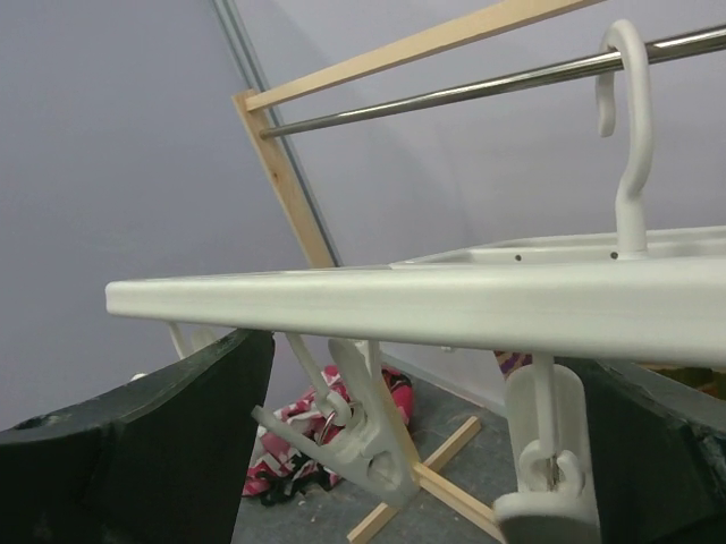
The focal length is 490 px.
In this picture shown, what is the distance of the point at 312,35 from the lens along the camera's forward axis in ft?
2.477

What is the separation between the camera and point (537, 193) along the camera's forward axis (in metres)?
0.564

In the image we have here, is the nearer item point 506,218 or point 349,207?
point 506,218

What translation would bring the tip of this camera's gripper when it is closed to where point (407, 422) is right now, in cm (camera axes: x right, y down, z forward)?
(6.7, 24.4, 69.7)

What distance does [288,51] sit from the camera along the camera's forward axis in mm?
826

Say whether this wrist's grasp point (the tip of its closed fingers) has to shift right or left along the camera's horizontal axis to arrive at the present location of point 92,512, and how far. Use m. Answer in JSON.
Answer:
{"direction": "left", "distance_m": 0.049}

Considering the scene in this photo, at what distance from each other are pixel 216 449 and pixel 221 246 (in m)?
0.884

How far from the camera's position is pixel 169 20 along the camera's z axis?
862mm

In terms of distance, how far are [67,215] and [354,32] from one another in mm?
536

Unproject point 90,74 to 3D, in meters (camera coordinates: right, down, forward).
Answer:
(-0.428, -0.313, 0.812)

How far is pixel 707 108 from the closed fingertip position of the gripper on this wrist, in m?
0.395

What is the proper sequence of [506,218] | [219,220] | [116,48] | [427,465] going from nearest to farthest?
[506,218], [427,465], [116,48], [219,220]

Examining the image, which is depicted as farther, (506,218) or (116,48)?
(116,48)

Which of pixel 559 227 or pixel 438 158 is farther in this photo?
pixel 438 158

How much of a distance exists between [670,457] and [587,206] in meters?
0.501

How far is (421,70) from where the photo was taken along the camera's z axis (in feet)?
1.997

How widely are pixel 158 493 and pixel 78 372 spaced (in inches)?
35.24

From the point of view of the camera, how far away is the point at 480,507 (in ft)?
2.061

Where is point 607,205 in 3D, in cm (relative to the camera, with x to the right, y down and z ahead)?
(25.9, -7.0, 49.6)

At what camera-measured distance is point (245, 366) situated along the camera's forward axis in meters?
0.128

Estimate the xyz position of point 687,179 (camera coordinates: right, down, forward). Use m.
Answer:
(0.296, -0.084, 0.420)

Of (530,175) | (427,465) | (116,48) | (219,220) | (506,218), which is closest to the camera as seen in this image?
(530,175)

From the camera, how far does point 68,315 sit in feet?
2.753

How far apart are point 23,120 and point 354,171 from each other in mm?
501

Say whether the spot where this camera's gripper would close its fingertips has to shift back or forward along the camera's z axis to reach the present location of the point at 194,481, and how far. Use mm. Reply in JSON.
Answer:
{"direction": "back", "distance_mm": 49}

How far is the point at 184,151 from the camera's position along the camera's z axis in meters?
0.901

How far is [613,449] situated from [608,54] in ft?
0.610
